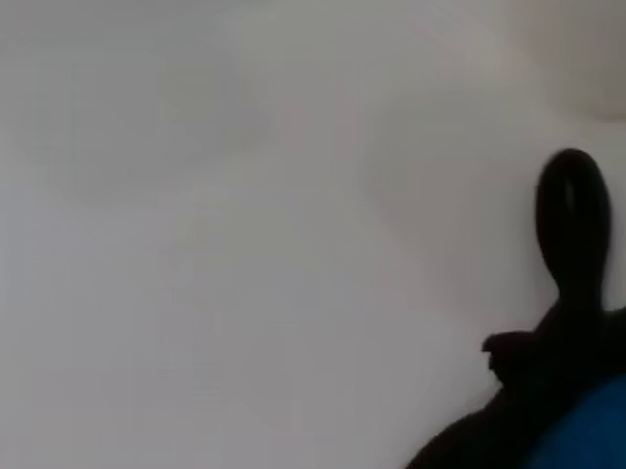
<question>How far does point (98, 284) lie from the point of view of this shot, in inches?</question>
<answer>Roughly 8.2in.</answer>
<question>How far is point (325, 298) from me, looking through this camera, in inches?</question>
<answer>Roughly 8.1in.</answer>
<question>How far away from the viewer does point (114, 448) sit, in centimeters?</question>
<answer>Roughly 19.2cm.</answer>
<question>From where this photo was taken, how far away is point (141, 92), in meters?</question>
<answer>Roughly 0.230m.</answer>
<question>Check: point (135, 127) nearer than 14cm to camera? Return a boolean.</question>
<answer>False</answer>
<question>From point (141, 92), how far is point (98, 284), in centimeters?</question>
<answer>Roughly 4.2cm.</answer>
